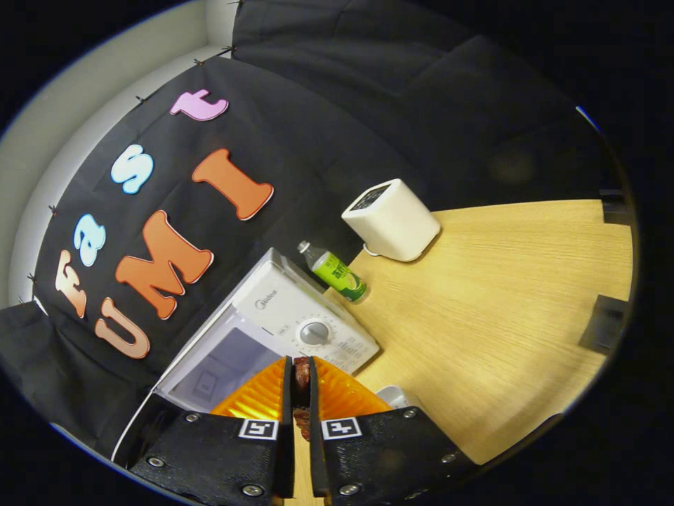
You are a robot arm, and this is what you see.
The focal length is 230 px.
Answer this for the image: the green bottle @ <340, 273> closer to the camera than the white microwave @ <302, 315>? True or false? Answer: false
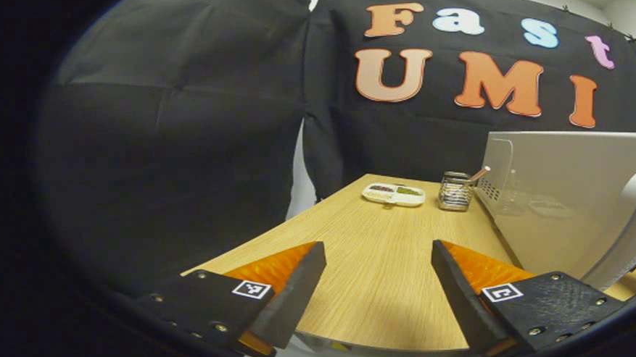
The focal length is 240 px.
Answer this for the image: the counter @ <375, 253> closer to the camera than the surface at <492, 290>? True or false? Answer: false
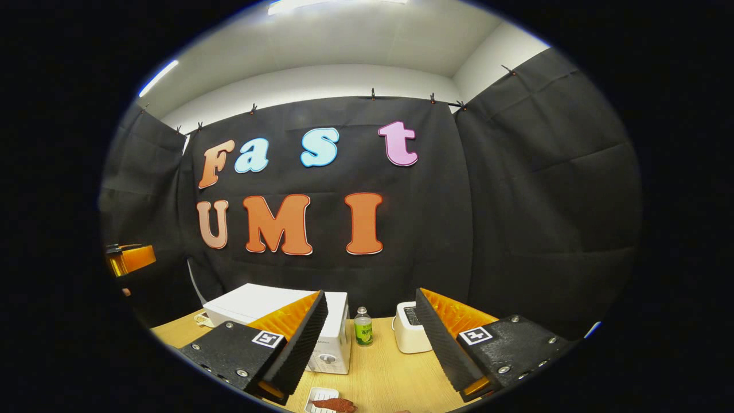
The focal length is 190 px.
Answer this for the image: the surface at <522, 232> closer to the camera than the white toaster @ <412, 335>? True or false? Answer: false
